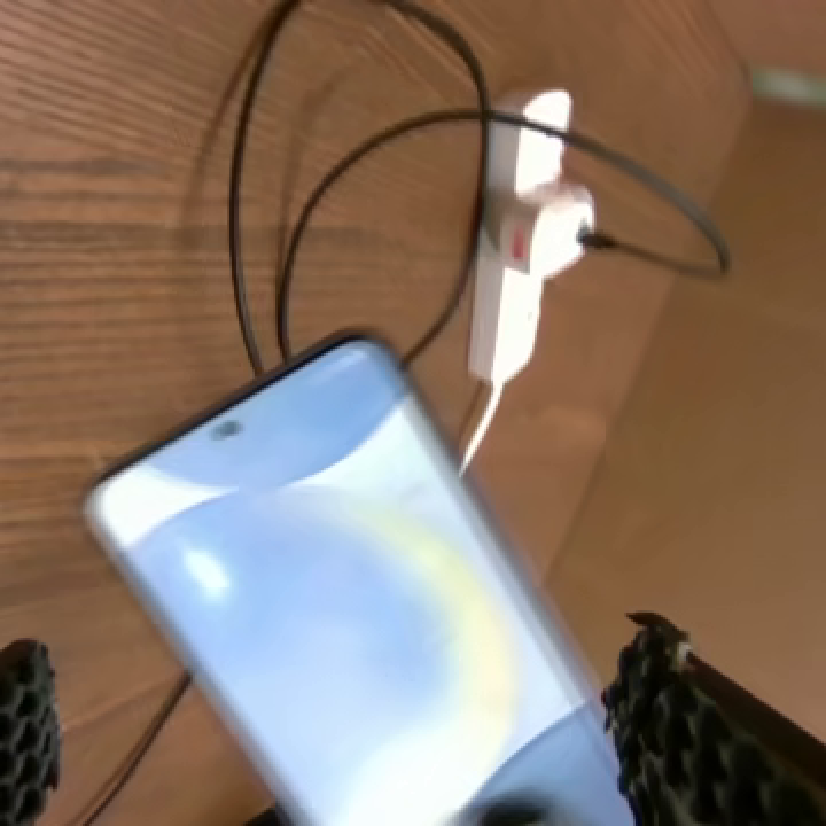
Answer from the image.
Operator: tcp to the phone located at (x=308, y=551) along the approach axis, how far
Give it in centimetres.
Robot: 5.9 centimetres
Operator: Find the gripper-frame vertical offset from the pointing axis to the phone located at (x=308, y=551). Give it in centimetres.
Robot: down by 2.4 centimetres
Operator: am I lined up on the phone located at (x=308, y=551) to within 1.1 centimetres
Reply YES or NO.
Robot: NO
